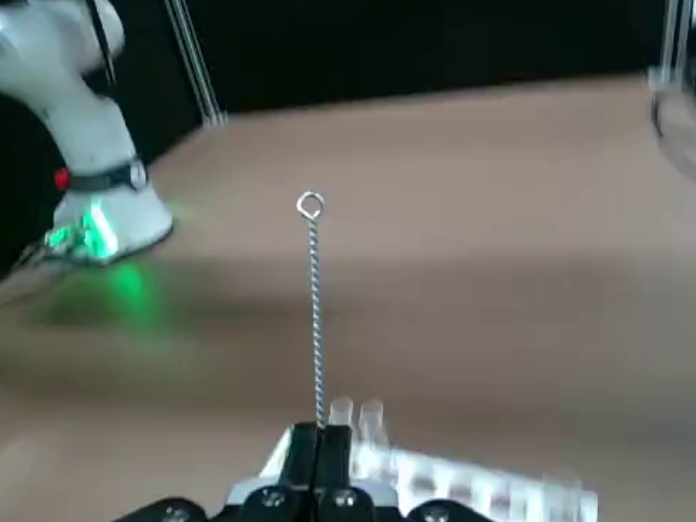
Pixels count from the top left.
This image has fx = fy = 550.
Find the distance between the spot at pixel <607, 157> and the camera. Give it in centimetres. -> Depth: 92.2cm.
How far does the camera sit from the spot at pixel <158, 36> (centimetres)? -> Estimated at 133.6cm.
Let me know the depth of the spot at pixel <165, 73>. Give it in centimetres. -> Approximately 136.6cm.
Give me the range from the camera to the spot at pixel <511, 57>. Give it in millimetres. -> The spot at pixel <511, 57> sits about 1266mm away.
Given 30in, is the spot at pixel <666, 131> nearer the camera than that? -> no
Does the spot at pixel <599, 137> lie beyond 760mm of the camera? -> yes
